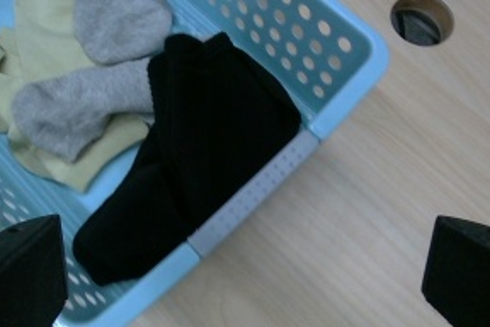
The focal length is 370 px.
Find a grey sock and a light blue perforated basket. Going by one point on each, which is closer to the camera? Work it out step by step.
Grey sock: pixel (121, 26), depth ≈ 27.4 cm
Light blue perforated basket: pixel (308, 40), depth ≈ 22.2 cm
Depths: 22.2 < 27.4
Closer to the camera: light blue perforated basket
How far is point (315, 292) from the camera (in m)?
0.240
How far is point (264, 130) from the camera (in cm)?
24.2
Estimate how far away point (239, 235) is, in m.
0.249
